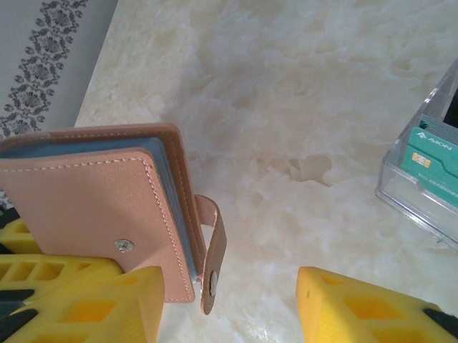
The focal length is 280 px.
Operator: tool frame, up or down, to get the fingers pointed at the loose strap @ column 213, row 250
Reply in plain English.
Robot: In the gripper's own frame, the vertical direction toward the loose strap @ column 213, row 250 is down.
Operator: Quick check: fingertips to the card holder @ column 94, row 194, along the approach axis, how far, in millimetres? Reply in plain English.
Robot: The remaining forward travel before the fingers are even with the card holder @ column 94, row 194 is 29 millimetres.
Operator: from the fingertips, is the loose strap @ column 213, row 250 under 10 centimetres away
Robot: yes
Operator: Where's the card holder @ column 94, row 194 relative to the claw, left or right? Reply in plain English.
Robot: With respect to the fingers, the card holder @ column 94, row 194 is located on the left.
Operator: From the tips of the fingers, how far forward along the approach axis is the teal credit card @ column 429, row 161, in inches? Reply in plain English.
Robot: Along the tool axis, the teal credit card @ column 429, row 161 sits beyond the tool tip by 3.3 inches.
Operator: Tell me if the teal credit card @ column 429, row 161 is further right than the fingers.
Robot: yes
